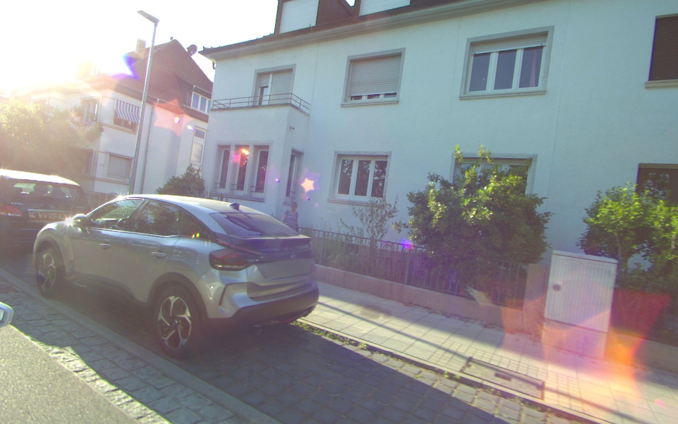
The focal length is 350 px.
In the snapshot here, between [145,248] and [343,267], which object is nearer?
[145,248]

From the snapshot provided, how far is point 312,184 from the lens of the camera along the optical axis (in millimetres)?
11792

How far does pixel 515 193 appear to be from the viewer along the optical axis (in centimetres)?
638

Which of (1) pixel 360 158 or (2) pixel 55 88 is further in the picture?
(2) pixel 55 88

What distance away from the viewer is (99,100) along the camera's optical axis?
19948 mm

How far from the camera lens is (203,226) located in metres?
3.67

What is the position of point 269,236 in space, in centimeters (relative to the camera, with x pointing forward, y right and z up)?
(362, -74, -15)

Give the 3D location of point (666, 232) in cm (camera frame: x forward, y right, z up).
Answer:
(505, 472, -15)

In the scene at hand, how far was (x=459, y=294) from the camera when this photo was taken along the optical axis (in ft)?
20.9

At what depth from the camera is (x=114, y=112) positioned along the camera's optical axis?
20136mm

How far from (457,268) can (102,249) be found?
17.6ft

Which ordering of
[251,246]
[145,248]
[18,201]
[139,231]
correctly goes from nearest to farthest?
[251,246] → [145,248] → [139,231] → [18,201]

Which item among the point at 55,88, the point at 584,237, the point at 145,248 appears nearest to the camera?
the point at 145,248

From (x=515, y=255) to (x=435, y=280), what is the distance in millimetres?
2028

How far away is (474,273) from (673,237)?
8.97 ft

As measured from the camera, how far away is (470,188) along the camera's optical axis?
279 inches

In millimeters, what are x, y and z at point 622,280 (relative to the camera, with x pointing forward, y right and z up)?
(5056, 4087, -820)

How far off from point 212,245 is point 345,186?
1133 cm

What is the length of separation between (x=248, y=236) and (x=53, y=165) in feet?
65.6

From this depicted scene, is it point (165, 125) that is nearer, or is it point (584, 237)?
point (584, 237)

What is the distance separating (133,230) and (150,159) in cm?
2112

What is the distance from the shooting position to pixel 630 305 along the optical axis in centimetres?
521

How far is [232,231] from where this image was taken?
3384mm
